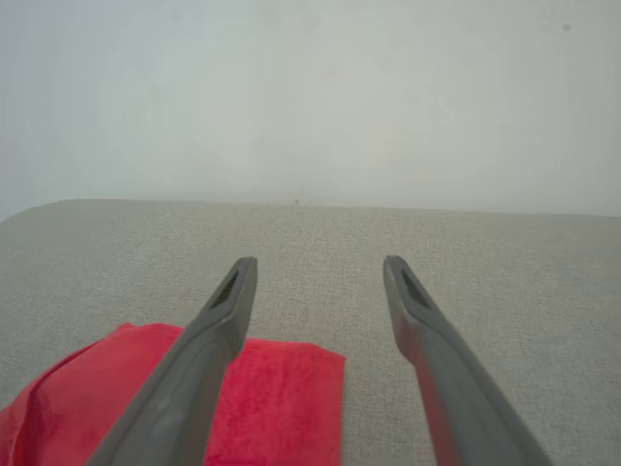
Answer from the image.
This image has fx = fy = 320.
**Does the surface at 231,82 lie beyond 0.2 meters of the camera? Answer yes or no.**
yes

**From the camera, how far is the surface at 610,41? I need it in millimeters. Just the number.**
371

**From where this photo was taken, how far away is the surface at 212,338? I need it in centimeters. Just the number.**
7.7

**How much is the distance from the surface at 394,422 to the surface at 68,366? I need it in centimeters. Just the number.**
20.4

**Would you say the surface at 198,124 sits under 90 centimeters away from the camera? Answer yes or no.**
yes

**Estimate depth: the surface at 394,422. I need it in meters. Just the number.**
0.203

